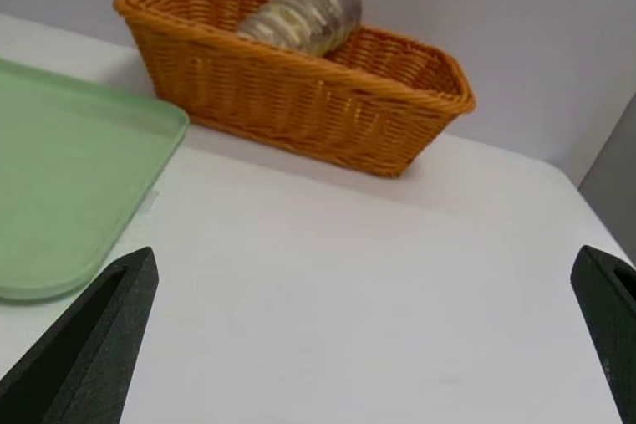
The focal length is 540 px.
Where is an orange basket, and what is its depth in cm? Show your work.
Position in the image: (350, 107)
Edges: (130, 30), (448, 123)
Apparent size = √((448 - 130)² + (123 - 30)²) = 331 px
Actual size ≈ 25.4 cm
Distance = focal length · actual size / apparent size = 540 · 25.4 / 331 = 41.4 cm
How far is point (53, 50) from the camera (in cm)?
52.7
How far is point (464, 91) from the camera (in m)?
0.441
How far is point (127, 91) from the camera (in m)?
0.454
